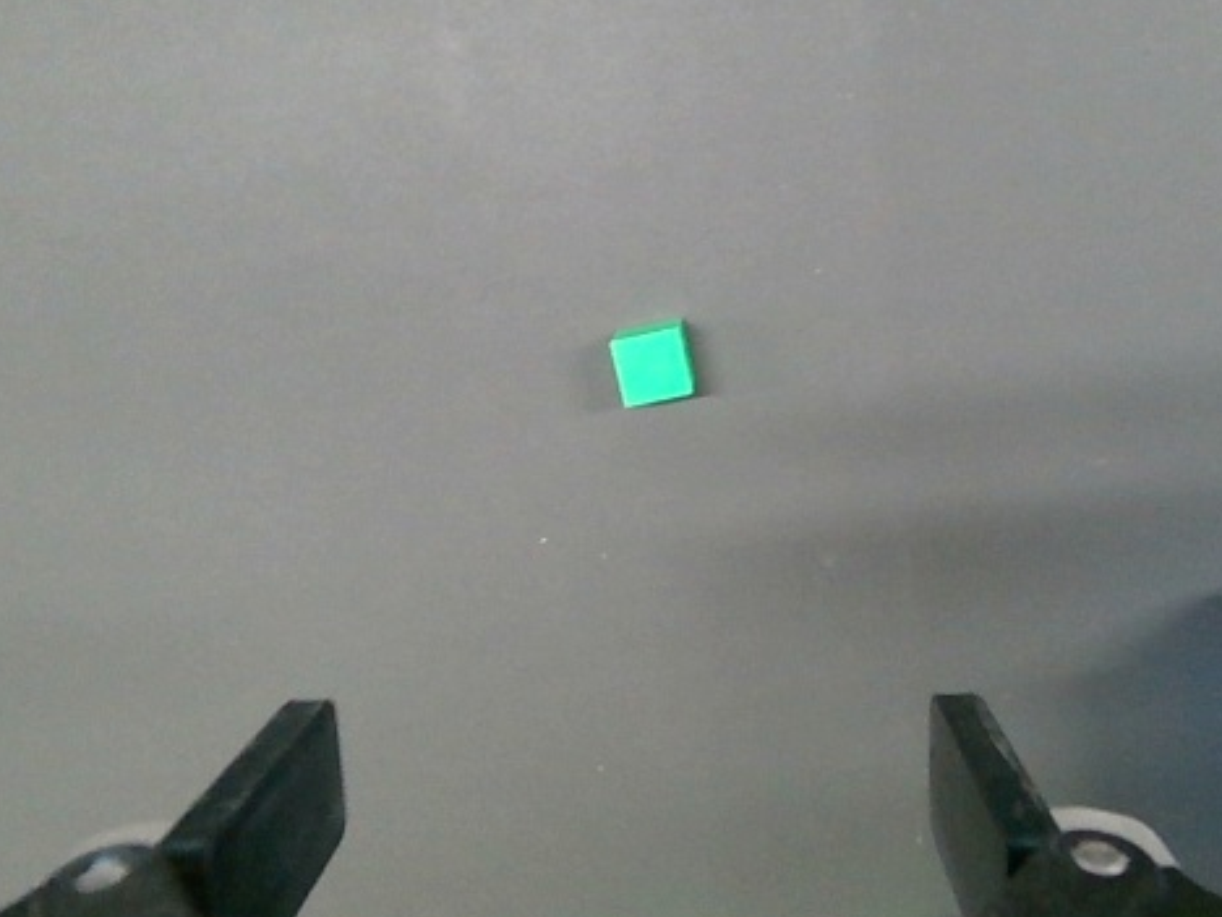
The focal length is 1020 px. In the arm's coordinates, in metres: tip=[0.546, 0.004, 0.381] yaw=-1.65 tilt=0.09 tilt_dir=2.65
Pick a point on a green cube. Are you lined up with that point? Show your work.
Green cube: at (656, 364)
Where the gripper would land: (710, 374)
Error right in the picture: about -0.026 m
Error up in the picture: about 0.010 m
Picture right, in the arm's axes = (cos(yaw), sin(yaw)) = (cos(-1.65), sin(-1.65)) = (-0.079, -0.997)
Picture up, in the arm's axes = (-sin(yaw), cos(yaw)) = (0.997, -0.079)
Move = error right * picture right + error up * picture up = -0.026 * (-0.079, -0.997) + 0.010 * (0.997, -0.079) = (0.012, 0.025) m
Target = tip + move = (0.546, 0.004) + (0.012, 0.025) = (0.558, 0.029) m
Length of the move = sqrt(0.012^2 + 0.025^2) = 0.028 m
Lined up (within 0.02 m)? 0.028 >= 0.02, so no
